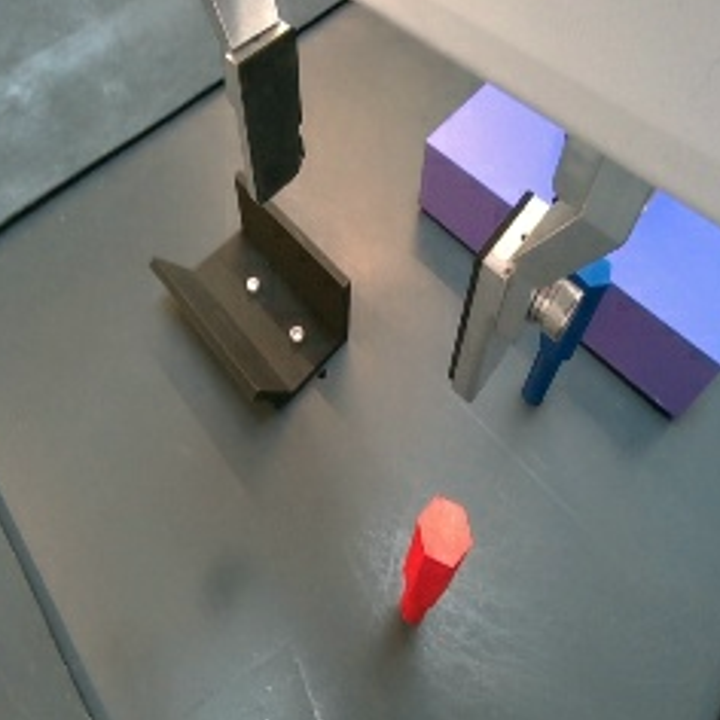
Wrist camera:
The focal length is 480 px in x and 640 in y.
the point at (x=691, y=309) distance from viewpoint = 312 millimeters.
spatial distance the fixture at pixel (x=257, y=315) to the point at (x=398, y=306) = 108 millimeters.
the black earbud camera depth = Can't see any black earbud.
